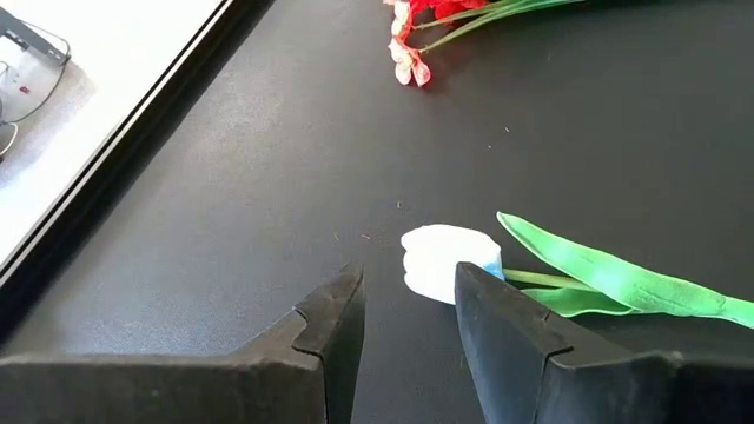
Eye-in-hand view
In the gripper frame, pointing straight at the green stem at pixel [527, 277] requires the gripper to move down.
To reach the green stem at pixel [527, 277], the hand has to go right.
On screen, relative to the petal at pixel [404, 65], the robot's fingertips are lower.
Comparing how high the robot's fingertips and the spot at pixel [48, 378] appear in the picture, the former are higher.
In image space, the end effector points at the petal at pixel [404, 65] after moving up.
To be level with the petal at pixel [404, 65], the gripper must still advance 169 millimeters.
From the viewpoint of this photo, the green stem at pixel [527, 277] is 174 millimeters away.
